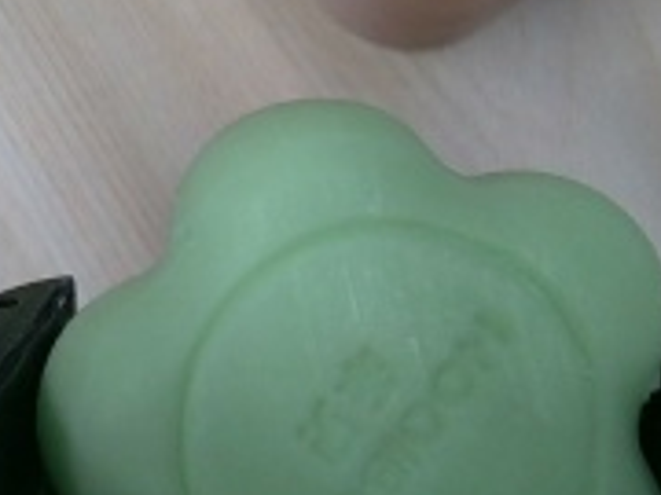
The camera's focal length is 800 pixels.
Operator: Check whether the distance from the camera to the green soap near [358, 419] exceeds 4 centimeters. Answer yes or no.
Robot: Yes
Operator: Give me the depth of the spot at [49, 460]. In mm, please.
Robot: 76
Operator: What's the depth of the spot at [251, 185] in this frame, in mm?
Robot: 72
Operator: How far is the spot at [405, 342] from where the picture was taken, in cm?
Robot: 6.9
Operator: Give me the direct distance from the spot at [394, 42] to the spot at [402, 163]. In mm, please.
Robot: 85
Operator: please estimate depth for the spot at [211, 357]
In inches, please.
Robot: 2.7
